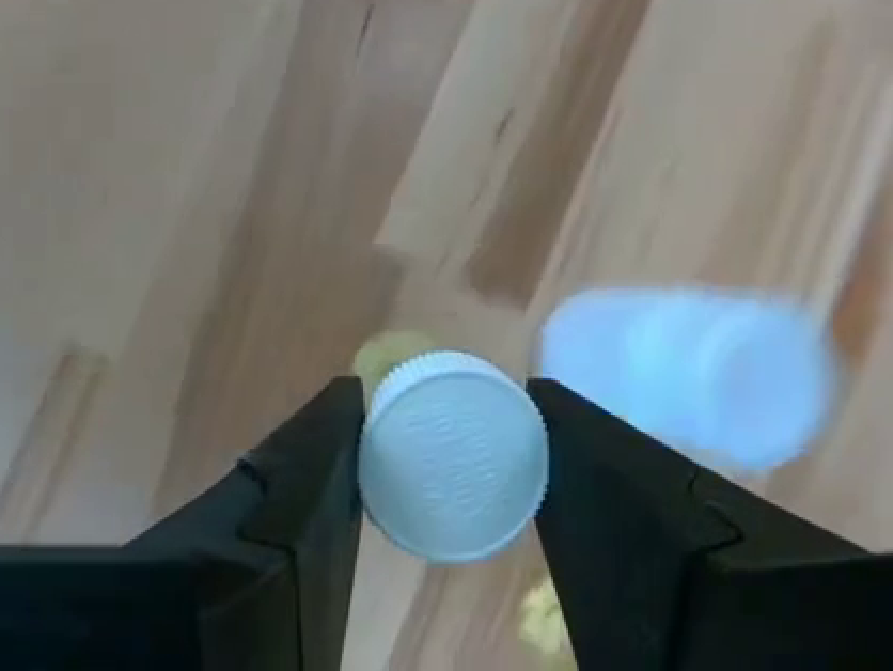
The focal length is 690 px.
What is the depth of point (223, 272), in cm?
15.6
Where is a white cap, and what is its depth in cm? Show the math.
Position in the image: (453, 443)
Edge pixels: (429, 560), (479, 359)
Apparent size = √((479 - 429)² + (560 - 359)²) = 207 px
Physical size ≈ 2.7 cm
Distance = focal length × physical size / apparent size = 690 × 2.7 / 207 = 9.0 cm
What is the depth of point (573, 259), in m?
0.177
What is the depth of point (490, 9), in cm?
17.2
